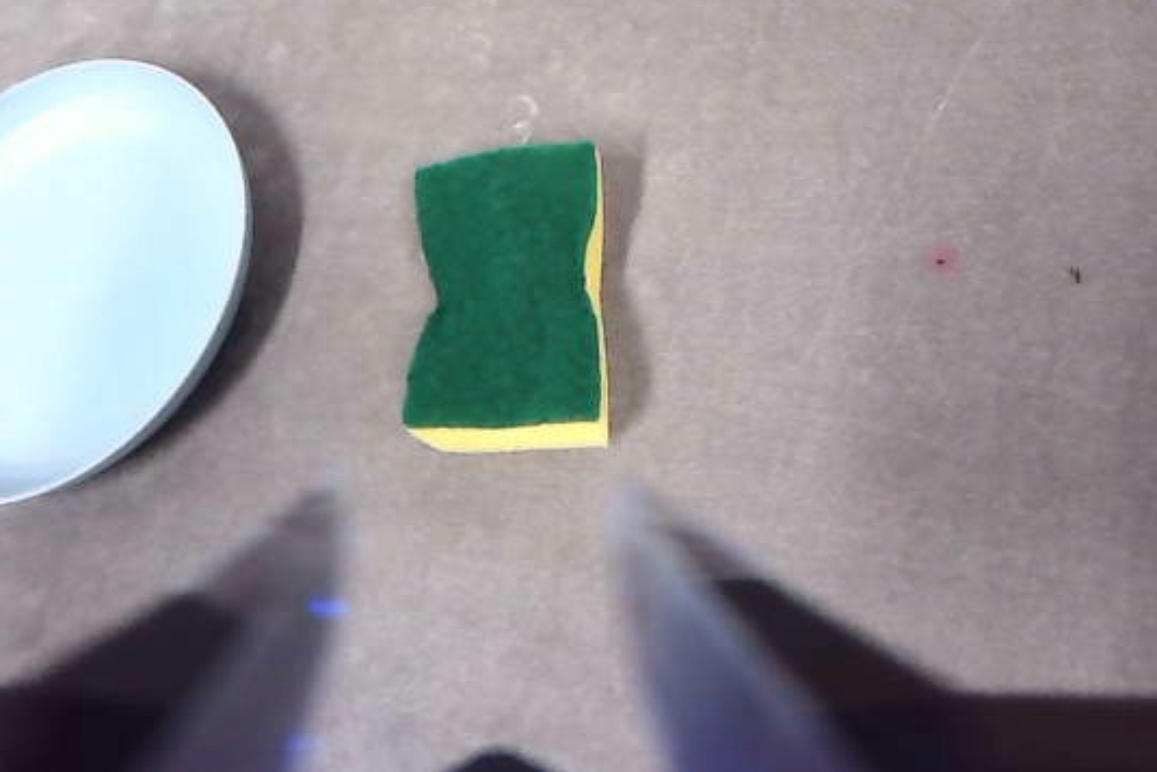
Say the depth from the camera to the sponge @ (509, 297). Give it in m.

0.320 m

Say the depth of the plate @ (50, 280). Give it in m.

0.431 m

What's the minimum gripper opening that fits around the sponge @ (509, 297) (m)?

0.057 m

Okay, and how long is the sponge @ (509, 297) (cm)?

10.4 cm

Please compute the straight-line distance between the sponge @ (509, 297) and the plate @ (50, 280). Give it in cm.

22.7 cm

